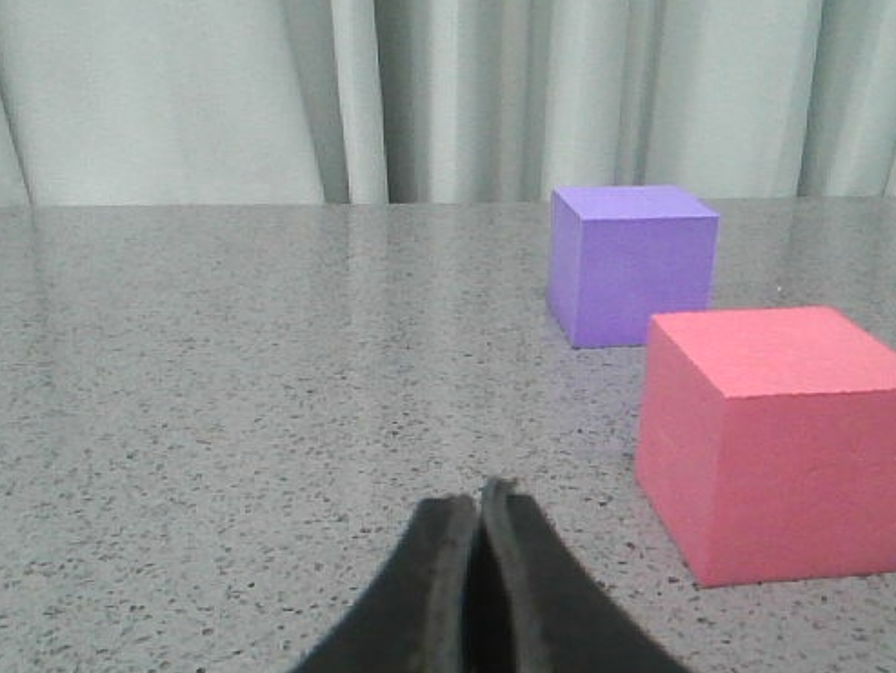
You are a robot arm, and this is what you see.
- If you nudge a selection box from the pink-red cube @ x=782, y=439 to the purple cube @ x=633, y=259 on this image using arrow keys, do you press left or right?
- Left.
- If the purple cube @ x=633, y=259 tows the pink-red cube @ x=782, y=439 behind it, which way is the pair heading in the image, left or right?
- Left.
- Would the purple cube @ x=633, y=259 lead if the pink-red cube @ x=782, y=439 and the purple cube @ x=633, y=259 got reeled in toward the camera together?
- No.
